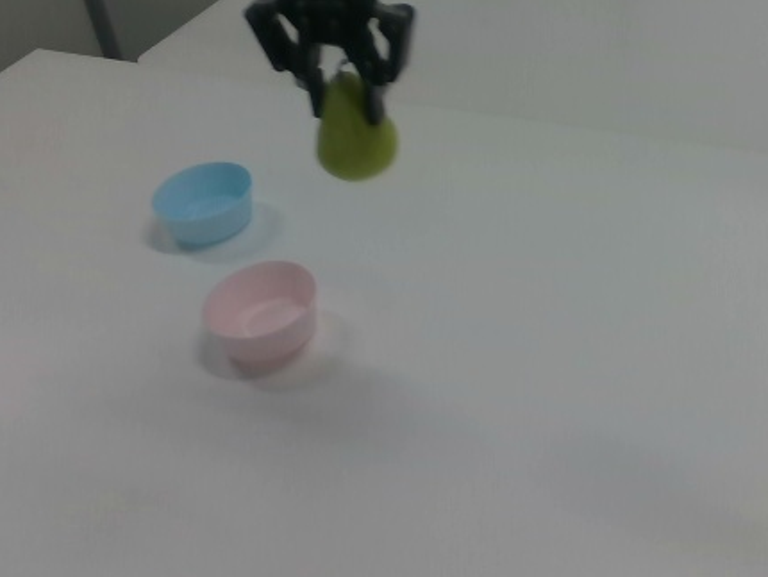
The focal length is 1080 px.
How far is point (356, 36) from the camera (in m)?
0.84
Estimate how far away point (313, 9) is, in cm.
84.1
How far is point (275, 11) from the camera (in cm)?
86.2
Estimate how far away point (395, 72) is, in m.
0.85
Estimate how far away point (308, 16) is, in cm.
83.8
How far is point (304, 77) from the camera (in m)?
0.88
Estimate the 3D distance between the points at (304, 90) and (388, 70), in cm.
8.8
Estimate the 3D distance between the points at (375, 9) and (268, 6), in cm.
9.3
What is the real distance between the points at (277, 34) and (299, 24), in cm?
4.2
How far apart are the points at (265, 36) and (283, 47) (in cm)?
2.9
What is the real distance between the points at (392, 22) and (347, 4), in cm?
3.8
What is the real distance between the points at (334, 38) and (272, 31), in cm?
5.8
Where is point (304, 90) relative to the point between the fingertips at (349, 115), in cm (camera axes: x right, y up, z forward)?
-3.6, 2.0, -0.9
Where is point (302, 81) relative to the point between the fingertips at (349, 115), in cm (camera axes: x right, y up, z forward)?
-3.6, 2.7, -2.1
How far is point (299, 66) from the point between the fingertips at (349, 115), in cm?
6.1
